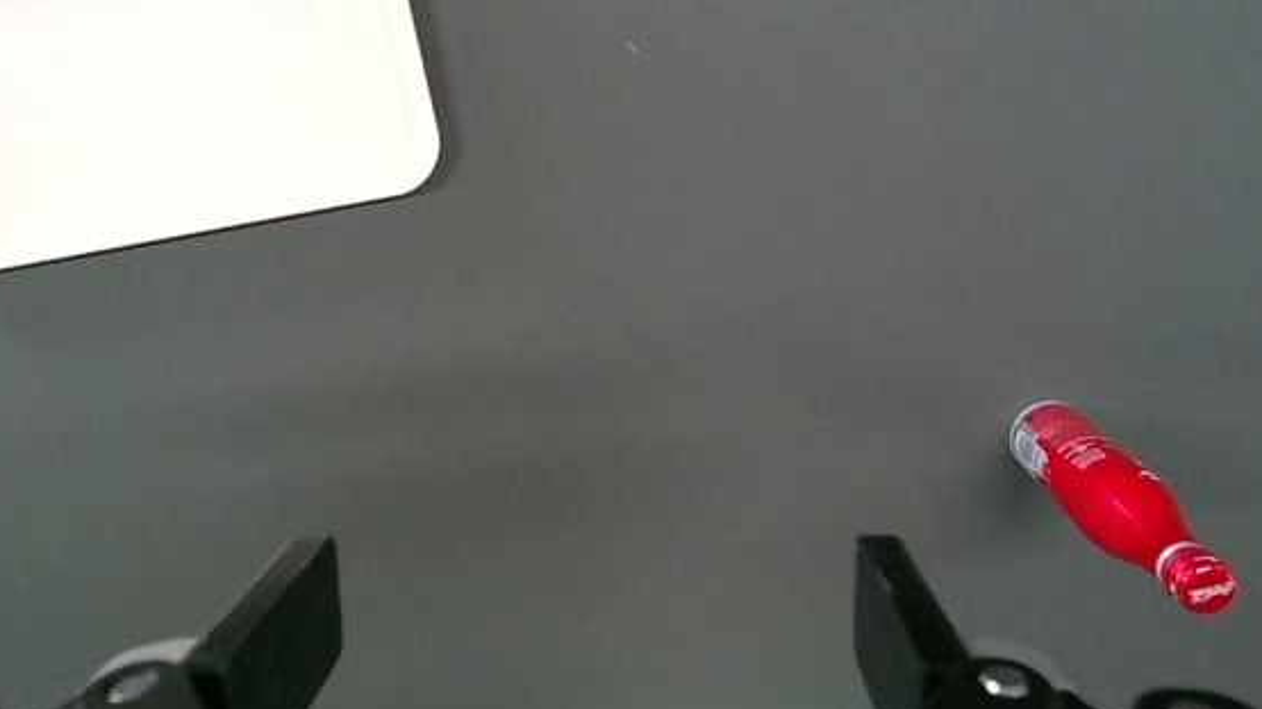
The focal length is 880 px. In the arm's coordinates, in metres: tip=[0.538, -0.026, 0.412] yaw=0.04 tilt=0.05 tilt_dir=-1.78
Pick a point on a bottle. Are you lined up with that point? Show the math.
Bottle: pixel (1115, 505)
Where the gripper would land: (638, 221)
Error right in the picture ~ 0.257 m
Error up in the picture ~ -0.143 m
Picture right, in the arm's axes = (cos(yaw), sin(yaw)) = (cos(0.04), sin(0.04)) = (0.999, 0.040)
Picture up, in the arm's axes = (-sin(yaw), cos(yaw)) = (-0.040, 0.999)
Move = error right * picture right + error up * picture up = 0.257 * (0.999, 0.040) + (-0.143) * (-0.040, 0.999) = (0.262, -0.133) m
New position = tip + move = (0.538, -0.026) + (0.262, -0.133) = (0.800, -0.159) m
Distance to move = sqrt(0.262**2 + (-0.133)**2) = 0.294 m
Lined up (within 0.02 m)? 0.294 >= 0.02, so no
